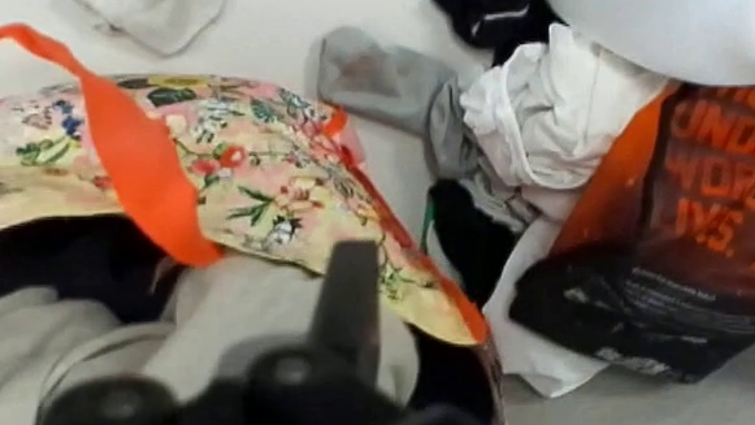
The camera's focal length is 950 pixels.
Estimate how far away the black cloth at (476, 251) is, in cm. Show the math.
Real span ≈ 8.2 cm
Endpoints: (432, 211), (501, 274)
Apparent span = √((501 − 432)² + (274 − 211)²) = 93 px
Depth = focal length × real span / apparent span = 950 × 8.2 / 93 = 83.8 cm
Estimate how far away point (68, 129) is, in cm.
59.0
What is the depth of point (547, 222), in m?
0.81
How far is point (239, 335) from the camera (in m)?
0.41
